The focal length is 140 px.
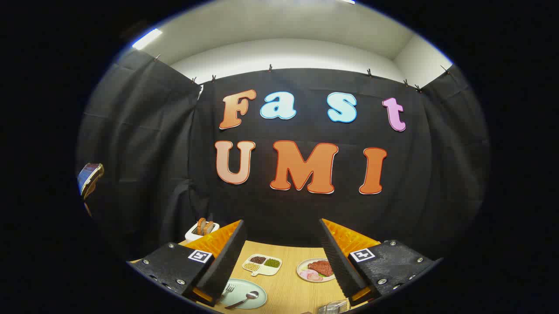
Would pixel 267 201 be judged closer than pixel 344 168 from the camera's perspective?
No

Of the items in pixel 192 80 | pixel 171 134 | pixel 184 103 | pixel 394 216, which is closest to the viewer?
pixel 394 216

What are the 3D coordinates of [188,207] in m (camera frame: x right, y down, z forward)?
(-0.715, 0.386, 0.858)

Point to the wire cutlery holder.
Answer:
(334, 307)

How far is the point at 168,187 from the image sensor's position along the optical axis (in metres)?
0.743

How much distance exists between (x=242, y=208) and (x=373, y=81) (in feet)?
4.548

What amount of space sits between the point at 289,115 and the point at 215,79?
0.835 metres

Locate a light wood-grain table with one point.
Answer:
[288,292]

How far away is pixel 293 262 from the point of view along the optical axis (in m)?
0.533

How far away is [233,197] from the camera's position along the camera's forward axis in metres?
0.883

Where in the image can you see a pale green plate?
[251,288]

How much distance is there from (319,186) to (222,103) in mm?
947

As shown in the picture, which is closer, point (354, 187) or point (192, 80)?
point (354, 187)

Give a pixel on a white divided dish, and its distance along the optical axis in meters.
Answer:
(263,264), 0.489 meters

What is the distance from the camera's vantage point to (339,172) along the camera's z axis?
755 millimetres

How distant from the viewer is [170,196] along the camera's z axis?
2.463 feet

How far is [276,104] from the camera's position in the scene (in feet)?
2.768

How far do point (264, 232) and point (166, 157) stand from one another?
0.889 m

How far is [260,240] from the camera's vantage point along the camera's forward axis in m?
0.837

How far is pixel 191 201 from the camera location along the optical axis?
890 millimetres

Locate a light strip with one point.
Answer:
(146, 39)

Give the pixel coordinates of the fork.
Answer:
(228,288)

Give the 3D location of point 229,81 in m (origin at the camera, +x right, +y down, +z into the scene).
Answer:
(-0.443, -0.760, 0.932)
